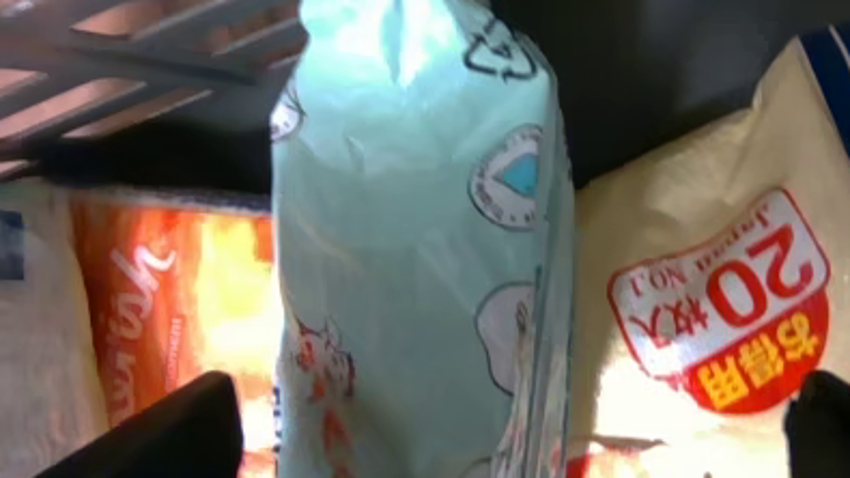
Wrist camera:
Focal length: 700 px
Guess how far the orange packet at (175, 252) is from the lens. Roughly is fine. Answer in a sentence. From the viewpoint of this photo, the orange packet at (175, 252) is 4 in away.
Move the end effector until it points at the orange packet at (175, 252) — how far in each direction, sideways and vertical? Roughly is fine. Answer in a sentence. For a straight-on approach to the orange packet at (175, 252), shift the end effector 2 in to the left and 0 in up.
